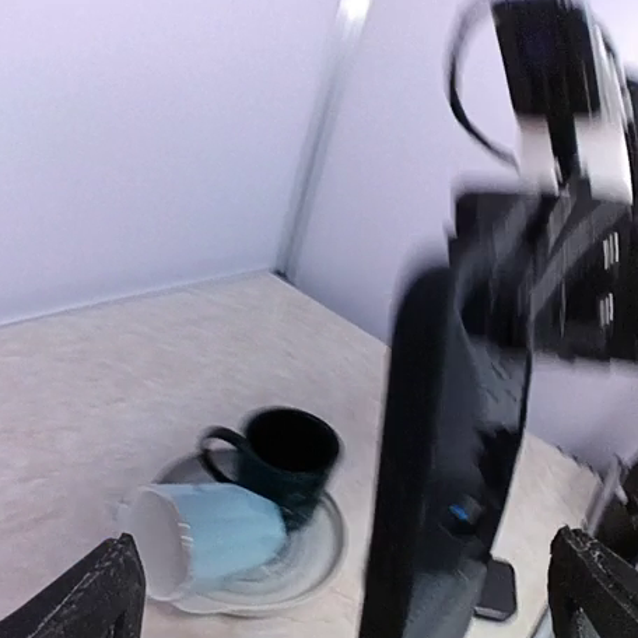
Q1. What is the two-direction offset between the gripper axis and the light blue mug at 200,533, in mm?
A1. 90 millimetres to the left, 166 millimetres down

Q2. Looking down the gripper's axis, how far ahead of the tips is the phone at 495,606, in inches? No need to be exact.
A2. approximately 7 inches

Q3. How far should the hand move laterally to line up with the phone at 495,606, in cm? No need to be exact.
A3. 15 centimetres to the right

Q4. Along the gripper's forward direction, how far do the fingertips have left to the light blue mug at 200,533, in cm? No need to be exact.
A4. approximately 14 centimetres

